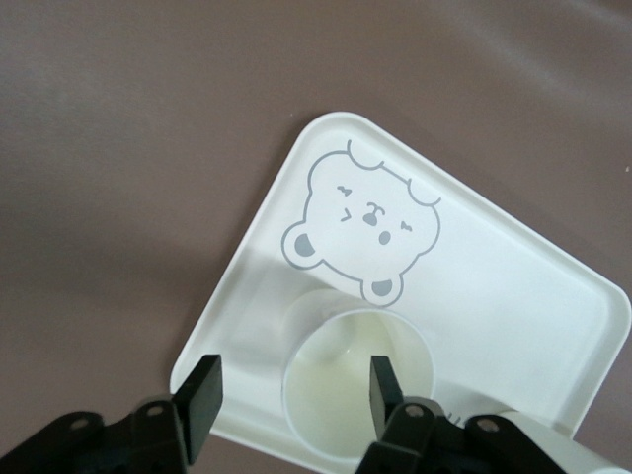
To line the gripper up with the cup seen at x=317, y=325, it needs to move 10 mm to the right.
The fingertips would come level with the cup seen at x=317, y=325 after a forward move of 20 mm.
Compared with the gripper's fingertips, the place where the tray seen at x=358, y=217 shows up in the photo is higher.
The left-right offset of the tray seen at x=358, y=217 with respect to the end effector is 36 mm to the right.
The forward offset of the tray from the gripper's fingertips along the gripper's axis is 96 mm.
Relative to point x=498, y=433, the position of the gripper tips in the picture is higher.
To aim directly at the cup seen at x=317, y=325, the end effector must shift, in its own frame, up.
